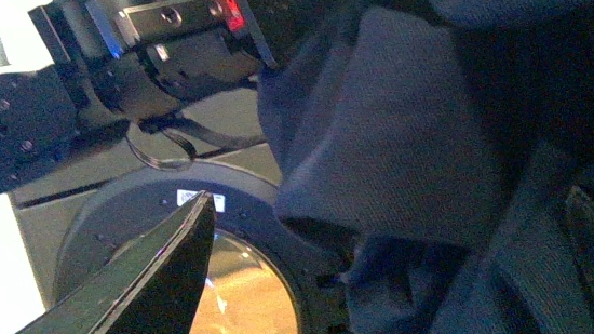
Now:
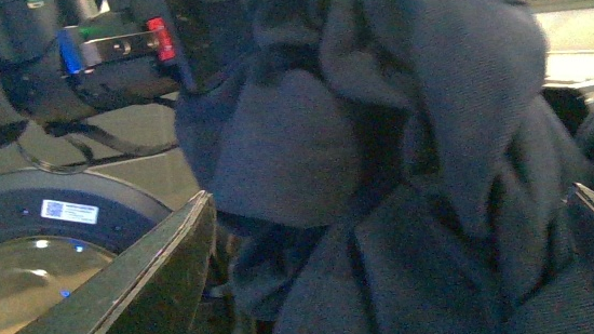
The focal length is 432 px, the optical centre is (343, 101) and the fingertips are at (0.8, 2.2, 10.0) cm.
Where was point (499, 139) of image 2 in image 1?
out of view
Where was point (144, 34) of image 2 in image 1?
out of view
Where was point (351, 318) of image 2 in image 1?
out of view
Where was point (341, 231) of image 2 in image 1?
[489, 259]
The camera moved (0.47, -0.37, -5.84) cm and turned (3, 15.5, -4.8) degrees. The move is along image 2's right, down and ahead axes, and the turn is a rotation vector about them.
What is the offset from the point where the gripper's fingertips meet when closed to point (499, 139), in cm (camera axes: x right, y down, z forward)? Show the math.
Match in image 1: out of view, so can't triangulate
Depth: about 11.9 cm
Right of the camera = (x - centre x) * depth / focal length = (499 - 343) * 11.9 / 432 = 4.3 cm
Down from the camera = (y - centre y) * depth / focal length = (139 - 101) * 11.9 / 432 = 1.0 cm
From the fingertips = (right, down, depth) - fingertips = (4.3, 1.0, 11.9) - (0.8, 2.2, 10.0) = (3.5, -1.2, 1.9) cm
Between the fingers? no
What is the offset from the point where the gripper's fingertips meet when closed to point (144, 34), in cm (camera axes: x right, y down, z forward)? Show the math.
Match in image 1: out of view, so can't triangulate
Depth: about 19.1 cm
Right of the camera = (x - centre x) * depth / focal length = (144 - 343) * 19.1 / 432 = -8.8 cm
Down from the camera = (y - centre y) * depth / focal length = (34 - 101) * 19.1 / 432 = -3.0 cm
From the fingertips = (right, down, depth) - fingertips = (-8.8, -3.0, 19.1) - (0.8, 2.2, 10.0) = (-9.6, -5.2, 9.1) cm
Between the fingers? no
